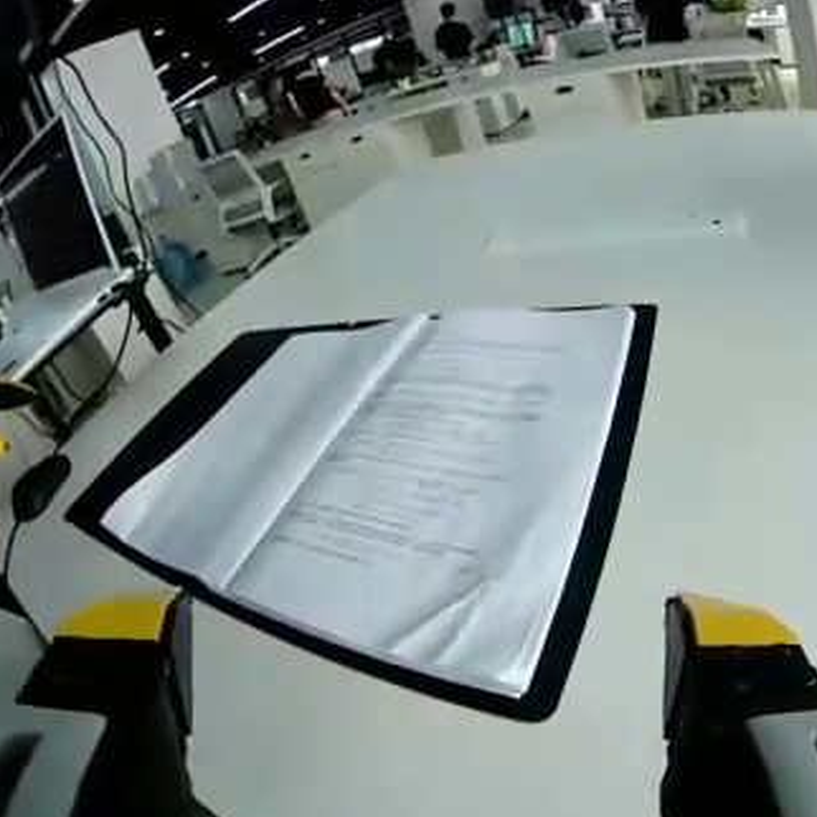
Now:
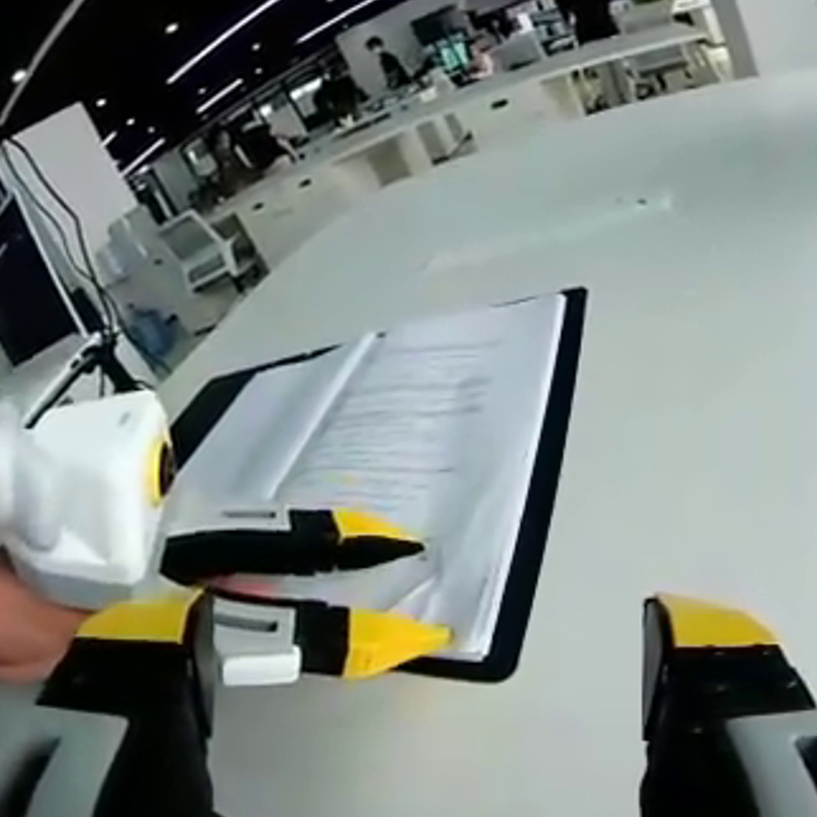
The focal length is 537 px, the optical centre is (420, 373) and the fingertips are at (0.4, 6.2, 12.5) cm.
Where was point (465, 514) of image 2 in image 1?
[516, 532]
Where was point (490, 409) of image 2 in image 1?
[549, 421]
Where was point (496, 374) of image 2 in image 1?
[556, 383]
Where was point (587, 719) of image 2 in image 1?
[623, 769]
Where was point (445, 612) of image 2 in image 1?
[486, 634]
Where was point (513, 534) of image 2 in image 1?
[566, 563]
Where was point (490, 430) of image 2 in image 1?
[548, 443]
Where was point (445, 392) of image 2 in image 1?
[500, 393]
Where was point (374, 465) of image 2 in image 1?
[418, 462]
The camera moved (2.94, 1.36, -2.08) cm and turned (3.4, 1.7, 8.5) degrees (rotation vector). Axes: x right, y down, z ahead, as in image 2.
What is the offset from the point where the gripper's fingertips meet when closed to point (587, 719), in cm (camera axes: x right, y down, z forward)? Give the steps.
Match in image 1: (623, 769)
Lens distortion: too large to triangulate
Depth: about 16.4 cm
Right of the camera: about 6.3 cm
Down from the camera: about 13.0 cm
From the fingertips = (right, down, depth) - fingertips = (6.3, 13.0, 16.4) - (0.4, 6.2, 12.5) = (5.9, 6.8, 3.9) cm
Between the fingers? no
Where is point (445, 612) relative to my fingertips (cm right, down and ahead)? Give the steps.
Match in image 1: (486, 634)
Lens distortion: too large to triangulate
Depth: about 22.5 cm
Right of the camera: about 1.1 cm
Down from the camera: about 10.8 cm
From the fingertips = (right, down, depth) - fingertips = (1.1, 10.8, 22.5) - (0.4, 6.2, 12.5) = (0.7, 4.6, 10.0) cm
Between the fingers? no
